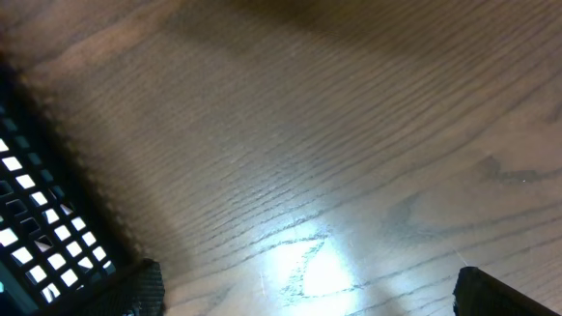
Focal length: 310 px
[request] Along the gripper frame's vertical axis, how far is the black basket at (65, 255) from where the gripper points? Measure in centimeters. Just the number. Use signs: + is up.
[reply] -5.0
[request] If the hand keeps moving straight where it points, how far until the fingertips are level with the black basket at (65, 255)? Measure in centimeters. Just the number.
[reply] 7.4
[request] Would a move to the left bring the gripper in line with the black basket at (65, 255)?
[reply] Yes
